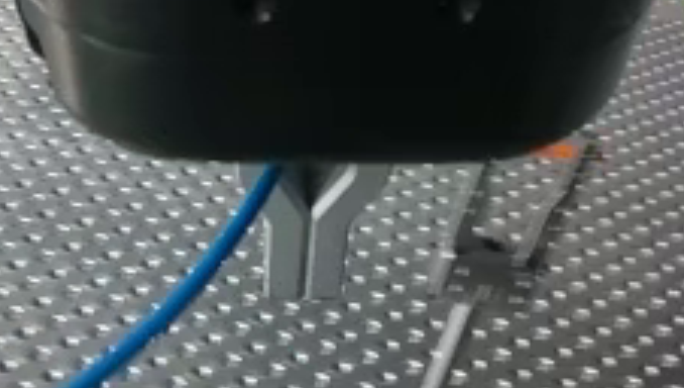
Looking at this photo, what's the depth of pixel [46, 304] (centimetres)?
40.7 cm from the camera.
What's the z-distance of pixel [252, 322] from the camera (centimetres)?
41.9 cm or so.
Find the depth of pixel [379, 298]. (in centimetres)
45.2 cm from the camera.
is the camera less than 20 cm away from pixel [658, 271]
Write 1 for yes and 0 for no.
0
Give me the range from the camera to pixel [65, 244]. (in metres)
0.437 m, roughly.
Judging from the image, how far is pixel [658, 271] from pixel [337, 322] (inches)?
The distance is about 7.3 in.
